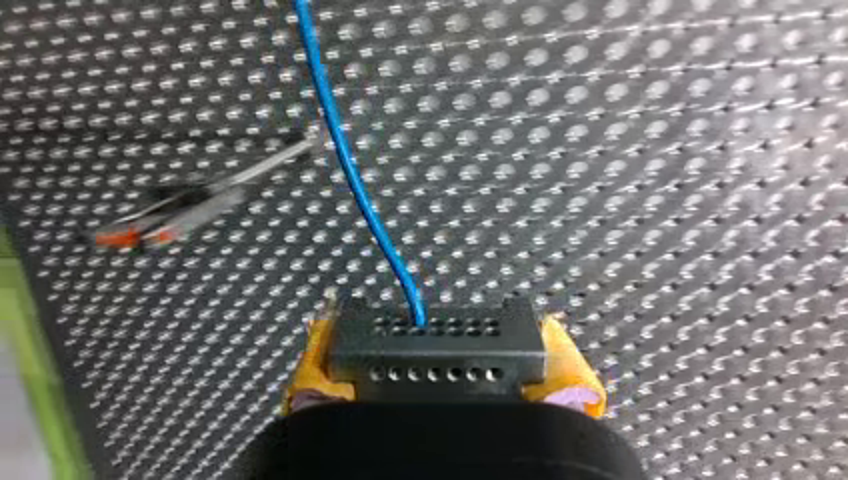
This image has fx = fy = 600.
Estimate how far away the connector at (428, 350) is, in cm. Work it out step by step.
Physical span ≈ 4.3 cm
Edge pixels: (329, 350), (543, 350)
Span in the image = 543 - 329 = 214 px
Distance = focal length * physical span / span in the image = 600 * 4.3 / 214 = 12.1 cm
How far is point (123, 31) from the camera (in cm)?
36.0
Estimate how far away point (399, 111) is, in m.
0.342
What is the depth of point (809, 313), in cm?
33.4
